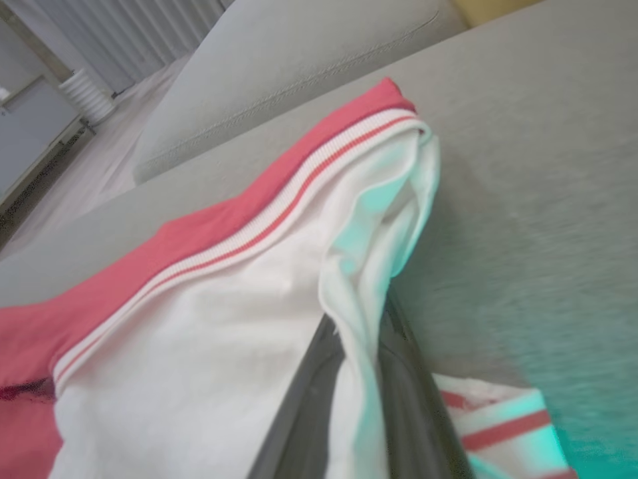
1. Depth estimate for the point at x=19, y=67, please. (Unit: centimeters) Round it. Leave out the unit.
274
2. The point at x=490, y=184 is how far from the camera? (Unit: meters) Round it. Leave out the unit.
0.12
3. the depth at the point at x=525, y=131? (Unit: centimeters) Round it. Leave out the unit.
13
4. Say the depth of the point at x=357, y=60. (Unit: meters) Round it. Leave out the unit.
0.43
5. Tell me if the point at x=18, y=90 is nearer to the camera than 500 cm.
Yes.
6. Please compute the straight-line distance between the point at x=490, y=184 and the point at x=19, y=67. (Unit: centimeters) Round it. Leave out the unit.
372
